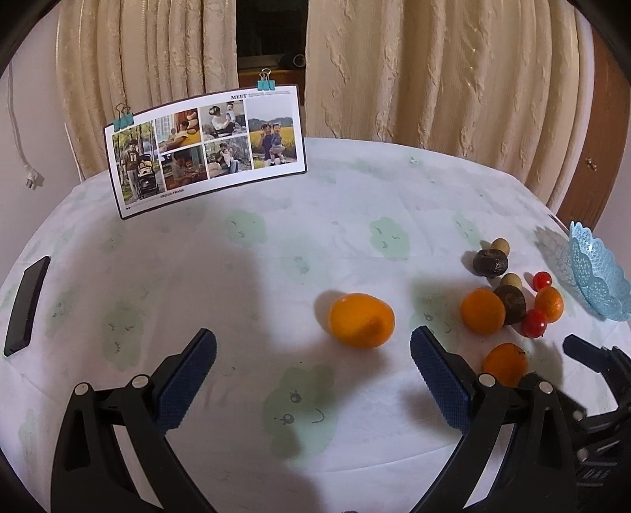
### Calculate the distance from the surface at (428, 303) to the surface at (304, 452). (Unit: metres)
0.151

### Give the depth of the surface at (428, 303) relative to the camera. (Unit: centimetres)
18.8

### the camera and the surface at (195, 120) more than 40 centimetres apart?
No

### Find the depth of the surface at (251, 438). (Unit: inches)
4.4

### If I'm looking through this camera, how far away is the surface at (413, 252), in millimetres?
235

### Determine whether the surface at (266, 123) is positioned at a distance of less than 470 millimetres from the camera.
Yes

